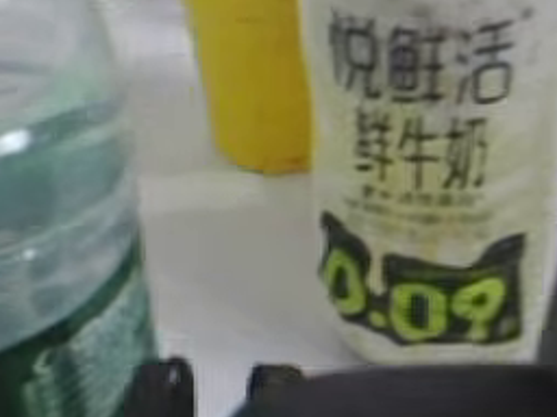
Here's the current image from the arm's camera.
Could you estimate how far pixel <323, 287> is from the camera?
about 23.8 centimetres
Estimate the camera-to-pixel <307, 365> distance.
about 24.0 centimetres
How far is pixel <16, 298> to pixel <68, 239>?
about 1.1 centimetres
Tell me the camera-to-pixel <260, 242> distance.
about 27.8 centimetres
